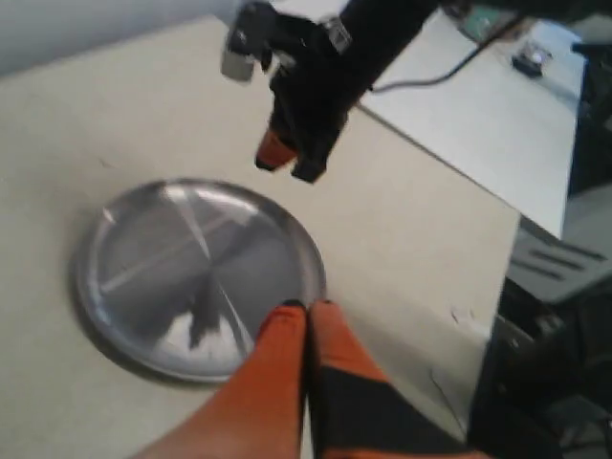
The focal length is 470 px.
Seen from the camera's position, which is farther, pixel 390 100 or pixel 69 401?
pixel 390 100

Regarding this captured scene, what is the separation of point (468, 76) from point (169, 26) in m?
0.705

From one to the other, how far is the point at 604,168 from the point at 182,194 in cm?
124.2

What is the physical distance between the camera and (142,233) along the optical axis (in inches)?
19.68

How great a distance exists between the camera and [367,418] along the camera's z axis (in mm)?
68

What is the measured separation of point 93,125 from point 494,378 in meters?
0.569

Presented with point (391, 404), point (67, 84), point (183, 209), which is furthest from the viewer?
point (67, 84)

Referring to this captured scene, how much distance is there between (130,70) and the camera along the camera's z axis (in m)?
0.691

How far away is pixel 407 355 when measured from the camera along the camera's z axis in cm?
53.4

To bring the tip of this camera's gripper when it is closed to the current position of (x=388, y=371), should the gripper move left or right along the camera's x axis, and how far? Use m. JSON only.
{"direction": "right", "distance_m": 0.089}

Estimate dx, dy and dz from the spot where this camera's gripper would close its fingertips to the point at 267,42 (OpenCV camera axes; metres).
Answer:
(-0.031, -0.163, 0.253)

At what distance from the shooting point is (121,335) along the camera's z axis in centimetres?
41.7

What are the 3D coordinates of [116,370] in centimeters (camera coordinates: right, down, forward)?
(-15.9, 13.7, 40.1)

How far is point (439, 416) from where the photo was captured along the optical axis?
498mm

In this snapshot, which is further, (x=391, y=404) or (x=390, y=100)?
(x=390, y=100)

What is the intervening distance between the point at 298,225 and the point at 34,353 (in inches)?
12.07

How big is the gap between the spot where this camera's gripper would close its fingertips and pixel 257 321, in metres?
0.376

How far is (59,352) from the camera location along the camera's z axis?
15.52 inches

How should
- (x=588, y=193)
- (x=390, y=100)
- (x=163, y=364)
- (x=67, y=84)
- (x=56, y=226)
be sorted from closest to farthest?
(x=163, y=364) < (x=56, y=226) < (x=67, y=84) < (x=390, y=100) < (x=588, y=193)

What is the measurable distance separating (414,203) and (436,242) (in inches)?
2.99

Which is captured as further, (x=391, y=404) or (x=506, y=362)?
(x=506, y=362)

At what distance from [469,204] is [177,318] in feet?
1.753

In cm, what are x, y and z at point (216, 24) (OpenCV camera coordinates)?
(-16.2, -33.9, 87.4)

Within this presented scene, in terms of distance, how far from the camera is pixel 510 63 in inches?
52.91

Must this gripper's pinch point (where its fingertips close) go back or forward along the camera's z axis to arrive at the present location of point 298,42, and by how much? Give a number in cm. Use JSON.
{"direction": "forward", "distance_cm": 24.4}

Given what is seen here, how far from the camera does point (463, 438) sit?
49.3cm

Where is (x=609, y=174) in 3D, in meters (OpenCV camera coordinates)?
(0.844, -0.093, 1.315)
